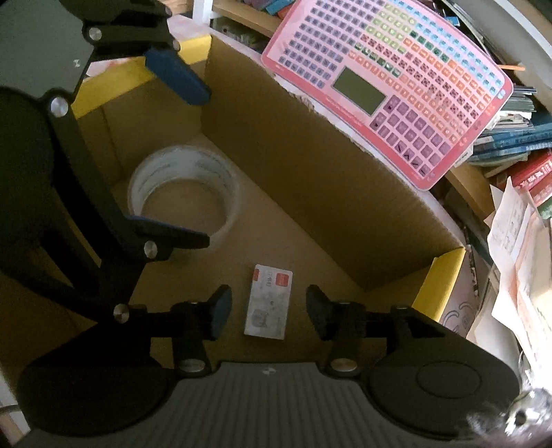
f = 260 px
Is pixel [279, 294] less than 10 centimeters away from where the picture was taken? Answer: no
Which is farther from the spot the photo was taken from, pixel [399, 341] or pixel [214, 172]? Answer: pixel [214, 172]
Who's closer to the camera, pixel [426, 210] or pixel [391, 227]? Answer: pixel [426, 210]
Pixel [399, 341] to pixel [149, 100], how far? Answer: 21.2 centimeters
How far apart are pixel [391, 227] and pixel [279, 294] in real space, point to point? Answer: 9.5 centimeters
In this picture, how far from the camera is pixel [302, 185]? Answer: 19.5 centimeters
I'd like the distance from the camera to pixel [149, 100]. Answer: 16.7 centimeters
